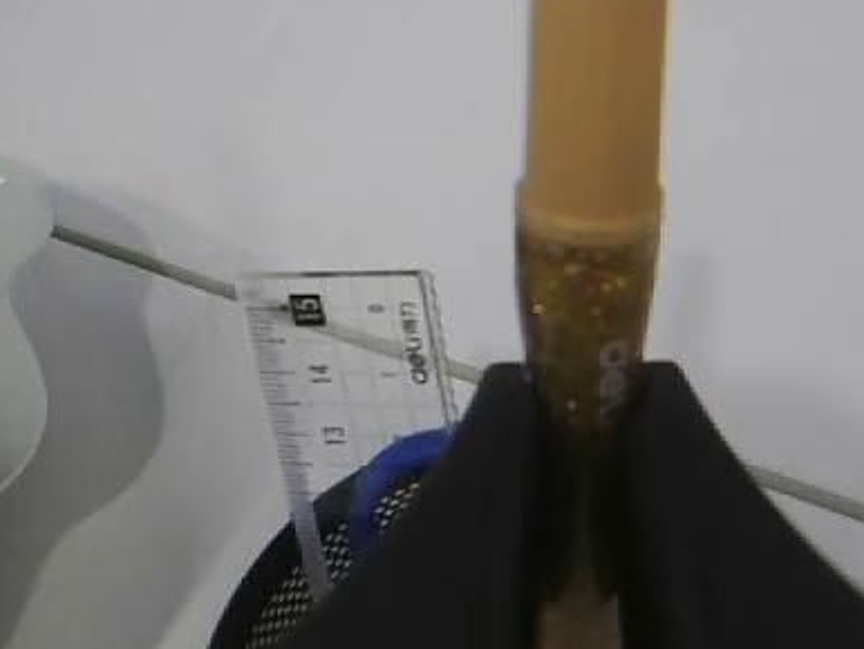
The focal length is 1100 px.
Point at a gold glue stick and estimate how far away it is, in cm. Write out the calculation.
Pixel: (594, 142)
Edge pixels: (521, 298), (651, 302)
Span in pixels = √((651 - 521)² + (302 - 298)²) = 130 px
Real span ≈ 1.2 cm
Depth = focal length · real span / span in pixels = 1100 · 1.2 / 130 = 10.2 cm
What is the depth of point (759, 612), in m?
0.073
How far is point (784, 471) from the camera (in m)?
0.289
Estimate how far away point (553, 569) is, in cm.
10.7
